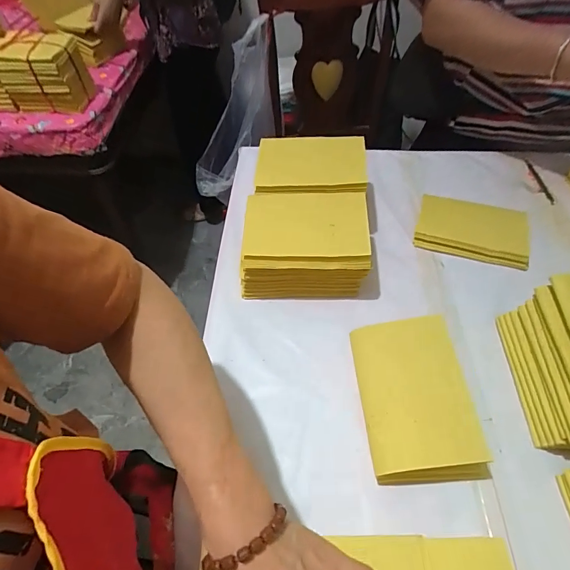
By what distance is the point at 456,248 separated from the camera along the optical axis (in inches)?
23.53

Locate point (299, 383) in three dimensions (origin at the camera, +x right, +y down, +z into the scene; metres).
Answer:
(0.018, 0.120, 0.487)

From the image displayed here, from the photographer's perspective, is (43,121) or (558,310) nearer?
(558,310)

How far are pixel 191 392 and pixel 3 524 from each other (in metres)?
0.155

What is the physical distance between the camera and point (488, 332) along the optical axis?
0.554m

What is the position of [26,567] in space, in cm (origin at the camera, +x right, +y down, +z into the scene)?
(-10.2, 11.2, 15.7)

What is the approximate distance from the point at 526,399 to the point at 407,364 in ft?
0.510

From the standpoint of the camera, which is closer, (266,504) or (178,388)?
(266,504)

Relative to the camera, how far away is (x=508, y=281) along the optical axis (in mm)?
575

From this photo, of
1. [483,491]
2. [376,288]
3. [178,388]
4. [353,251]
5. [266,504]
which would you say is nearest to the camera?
[266,504]

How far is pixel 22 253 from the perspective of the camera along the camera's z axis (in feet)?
0.687

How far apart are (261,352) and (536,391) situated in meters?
0.315

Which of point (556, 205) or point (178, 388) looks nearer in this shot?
point (178, 388)

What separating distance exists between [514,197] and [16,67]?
113.0cm

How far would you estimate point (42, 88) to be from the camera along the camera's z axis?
98.1 cm

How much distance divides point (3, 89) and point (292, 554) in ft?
3.957

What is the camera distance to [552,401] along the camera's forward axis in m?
0.414

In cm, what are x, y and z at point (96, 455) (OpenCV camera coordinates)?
(-11.2, 10.2, 23.7)

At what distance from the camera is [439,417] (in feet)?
1.263

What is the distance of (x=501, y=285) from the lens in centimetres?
57.4

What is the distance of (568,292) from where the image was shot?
0.420 m

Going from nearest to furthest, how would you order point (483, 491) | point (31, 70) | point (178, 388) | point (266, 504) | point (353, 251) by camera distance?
point (266, 504) < point (178, 388) < point (483, 491) < point (353, 251) < point (31, 70)

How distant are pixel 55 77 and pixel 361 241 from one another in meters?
0.923
